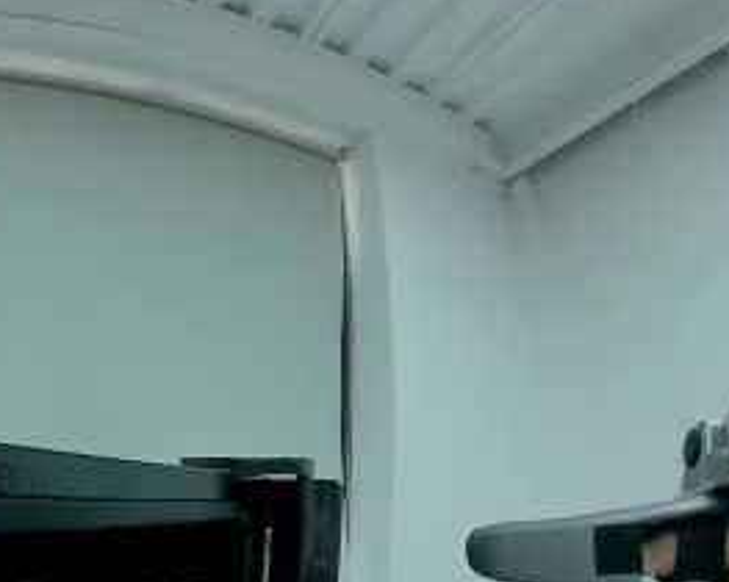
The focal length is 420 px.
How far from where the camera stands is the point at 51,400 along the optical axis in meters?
0.959

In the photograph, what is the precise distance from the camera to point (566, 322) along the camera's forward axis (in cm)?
225.5

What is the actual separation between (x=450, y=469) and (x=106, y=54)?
212.5cm

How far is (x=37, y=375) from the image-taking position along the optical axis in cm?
96.0

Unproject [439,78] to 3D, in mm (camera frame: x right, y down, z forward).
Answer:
(430, -1090, 2292)

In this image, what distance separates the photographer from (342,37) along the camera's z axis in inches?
78.51

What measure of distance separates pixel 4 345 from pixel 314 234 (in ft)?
4.312

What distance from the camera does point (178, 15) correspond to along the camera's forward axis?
5.190 ft

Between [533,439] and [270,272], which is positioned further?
[533,439]

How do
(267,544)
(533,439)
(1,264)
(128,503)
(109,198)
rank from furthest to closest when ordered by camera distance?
(533,439) > (109,198) > (1,264) > (267,544) > (128,503)

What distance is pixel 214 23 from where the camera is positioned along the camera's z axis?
1.668m

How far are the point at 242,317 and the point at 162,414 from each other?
0.475m

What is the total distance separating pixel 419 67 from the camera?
221.8cm

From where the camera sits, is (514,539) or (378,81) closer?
(514,539)

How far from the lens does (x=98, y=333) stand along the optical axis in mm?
1134

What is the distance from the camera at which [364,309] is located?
180.4cm

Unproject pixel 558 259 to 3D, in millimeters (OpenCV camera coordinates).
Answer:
(1031, -192, 2393)

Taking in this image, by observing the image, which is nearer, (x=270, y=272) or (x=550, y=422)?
(x=270, y=272)

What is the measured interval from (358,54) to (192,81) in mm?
828

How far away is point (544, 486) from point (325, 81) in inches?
82.93

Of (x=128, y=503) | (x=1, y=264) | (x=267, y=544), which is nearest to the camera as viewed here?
(x=128, y=503)

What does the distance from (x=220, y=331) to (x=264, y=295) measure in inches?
9.76

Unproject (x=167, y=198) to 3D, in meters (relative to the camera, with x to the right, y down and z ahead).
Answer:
(-0.706, -0.383, 1.493)
